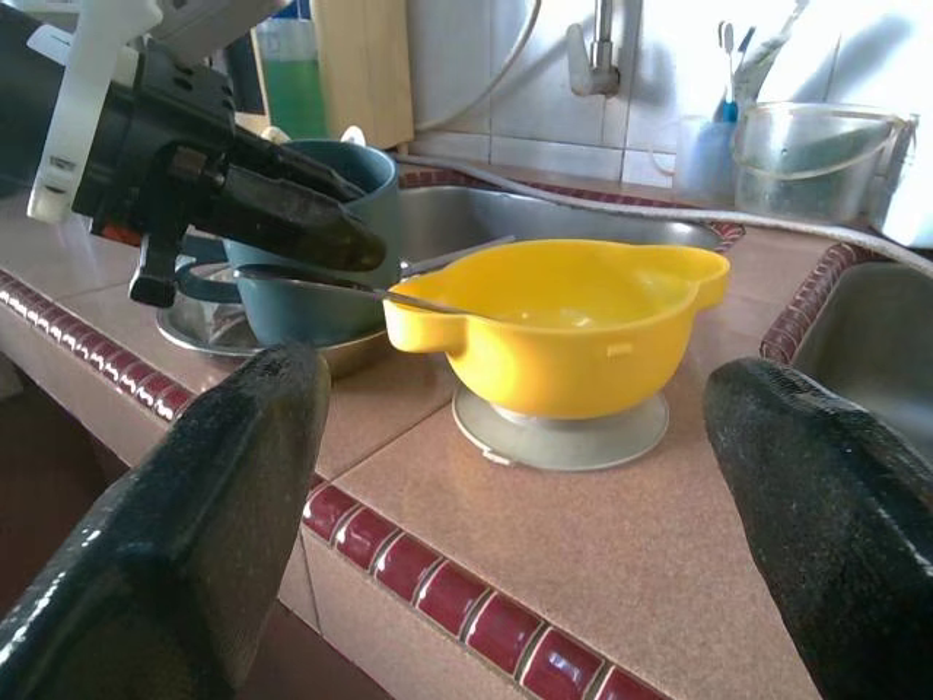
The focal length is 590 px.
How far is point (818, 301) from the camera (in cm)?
38.8
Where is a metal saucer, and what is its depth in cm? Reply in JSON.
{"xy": [510, 438], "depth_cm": 24.2}
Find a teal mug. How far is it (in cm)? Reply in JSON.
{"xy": [286, 312], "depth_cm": 25.9}
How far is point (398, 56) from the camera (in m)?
0.762
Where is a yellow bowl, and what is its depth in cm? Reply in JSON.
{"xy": [591, 336], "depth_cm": 19.9}
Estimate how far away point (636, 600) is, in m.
0.177
